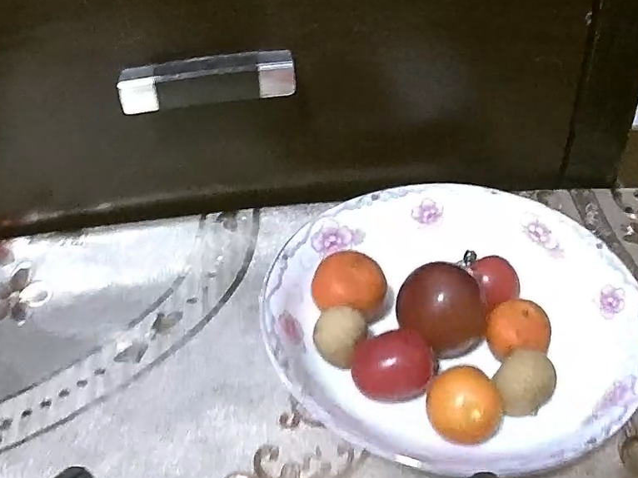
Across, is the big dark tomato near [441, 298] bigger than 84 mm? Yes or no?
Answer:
No
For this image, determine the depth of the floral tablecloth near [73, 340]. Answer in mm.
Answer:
Somewhere near 310 mm.
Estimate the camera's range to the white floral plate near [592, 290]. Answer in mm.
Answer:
About 283 mm.
